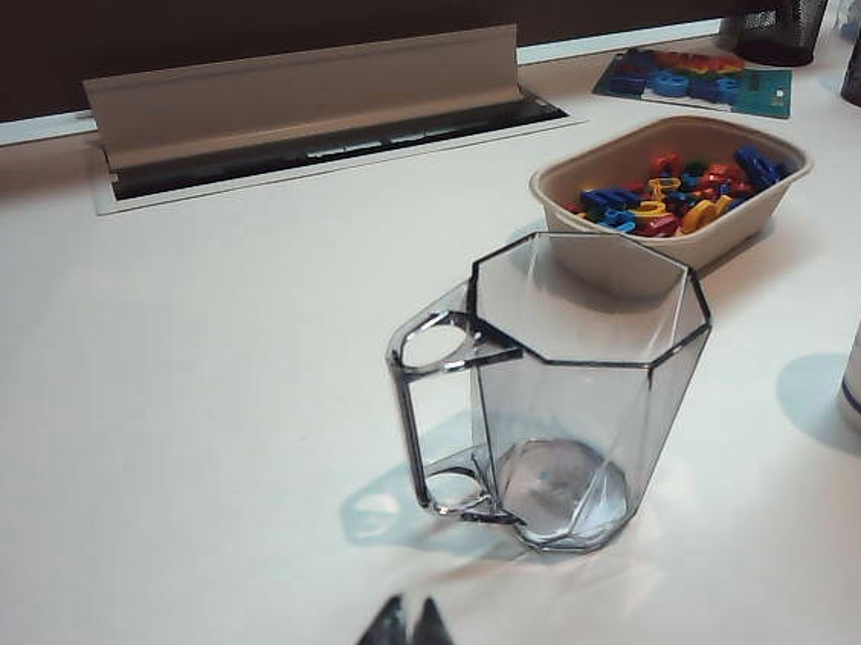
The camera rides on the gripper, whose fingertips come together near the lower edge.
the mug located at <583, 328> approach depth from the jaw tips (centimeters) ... 17.7
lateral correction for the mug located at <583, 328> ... right
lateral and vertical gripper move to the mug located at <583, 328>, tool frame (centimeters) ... 4.9 right / 4.5 down
